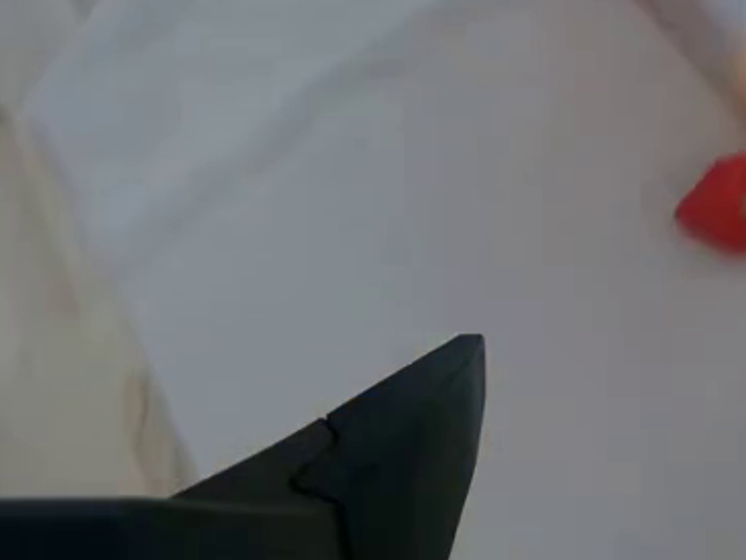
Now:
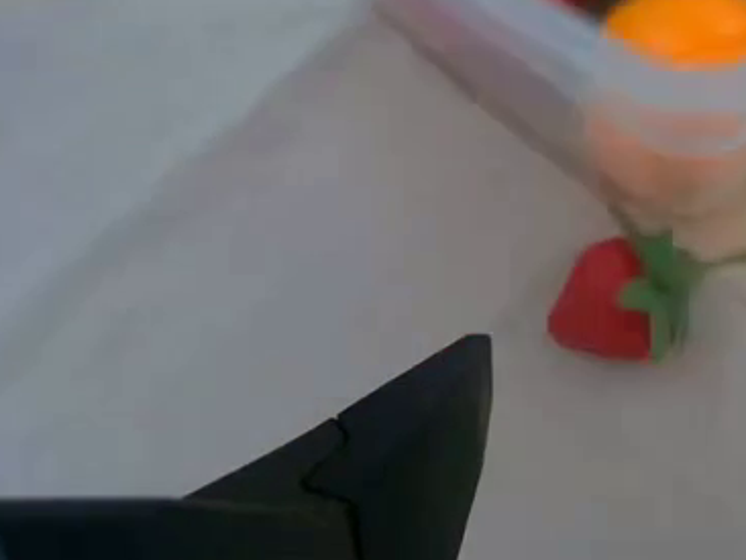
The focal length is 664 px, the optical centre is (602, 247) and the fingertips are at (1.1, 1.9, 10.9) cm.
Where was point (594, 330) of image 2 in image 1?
[714, 223]
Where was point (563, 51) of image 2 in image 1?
out of view
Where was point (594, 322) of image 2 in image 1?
[715, 217]
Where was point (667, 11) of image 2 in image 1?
out of view
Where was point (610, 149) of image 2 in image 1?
out of view
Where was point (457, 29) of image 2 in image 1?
out of view
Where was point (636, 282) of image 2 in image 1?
out of view
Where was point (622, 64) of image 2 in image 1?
out of view
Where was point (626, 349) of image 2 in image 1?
[739, 242]
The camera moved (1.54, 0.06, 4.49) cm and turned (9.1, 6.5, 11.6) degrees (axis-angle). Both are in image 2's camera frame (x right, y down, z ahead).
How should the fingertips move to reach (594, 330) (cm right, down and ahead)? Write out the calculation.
Same point in image 1: (714, 223)
Lens distortion: small
Corrected for the turn = (714, 223) rotated by (-9.1, -6.5, -11.6) degrees = (642, 314)
Disparity in x = 642 - 594 = 48 px
Pixels from centre = 642 - 602 = 40 px
Depth = (focal length × move right - pixels from centre × move ahead) / disparity = (664 × 1.54 - 40 × 4.49) / 48 = (1022.56 - 179.6) / 48 = 842.96 / 48 = 17.6 cm
Right of the camera = (x - centre x) × depth / focal length = (594 - 602) × 17.6 / 664 = -0.2 cm
Down from the camera = (y - centre y) × depth / focal length = (330 - 247) × 17.6 / 664 = 2.2 cm
Offset = (right, down, depth) - fingertips = (-0.2, 2.2, 17.6) - (1.1, 1.9, 10.9) = (-1.3, 0.3, 6.7) cm
Is that point where the fingertips would close? no
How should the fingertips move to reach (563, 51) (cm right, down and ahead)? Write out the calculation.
Same point in image 1: out of view, so can't triangulate
Depth by eye ≈ 12.2 cm
Right of the camera = (x - centre x) × depth / focal length = (563 - 602) × 12.2 / 664 = -0.7 cm
Down from the camera = (y - centre y) × depth / focal length = (51 - 247) × 12.2 / 664 = -3.6 cm
Offset = (right, down, depth) - fingertips = (-0.7, -3.6, 12.2) - (1.1, 1.9, 10.9) = (-1.8, -5.5, 1.3) cm
Is that point where the fingertips would close? no
